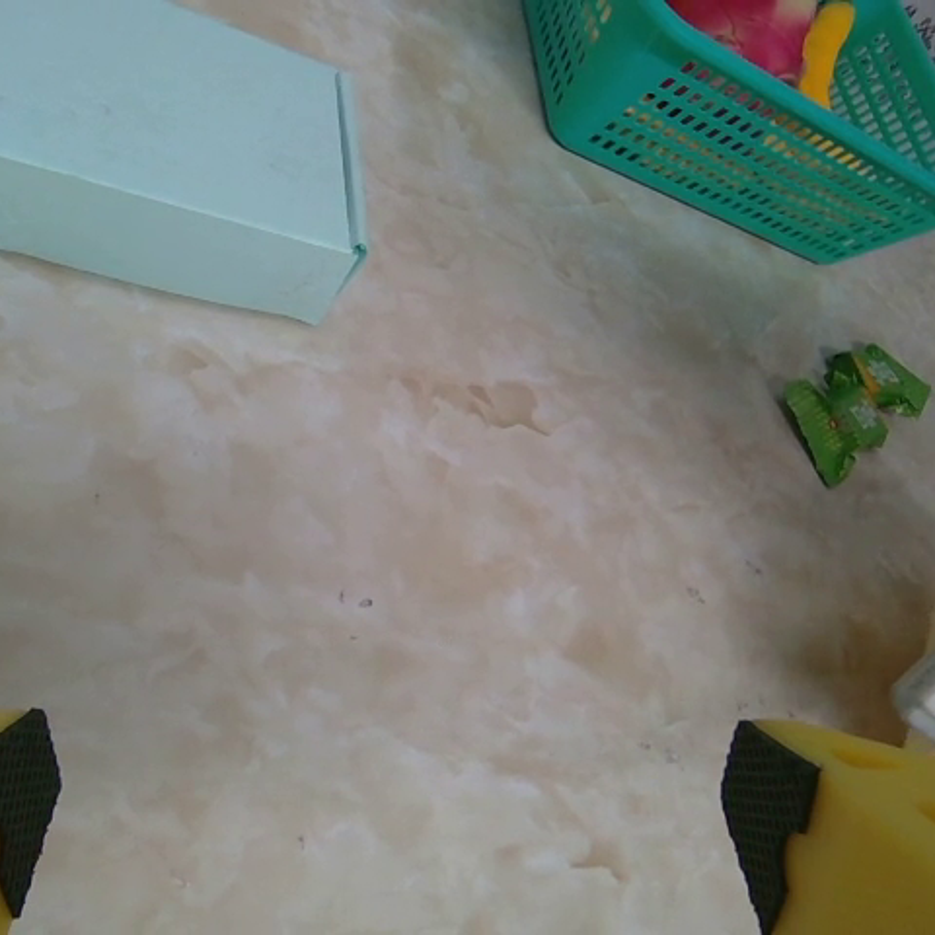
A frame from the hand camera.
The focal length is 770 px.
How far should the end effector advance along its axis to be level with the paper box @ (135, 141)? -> 20.9 centimetres.
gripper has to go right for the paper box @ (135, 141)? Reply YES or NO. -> NO.
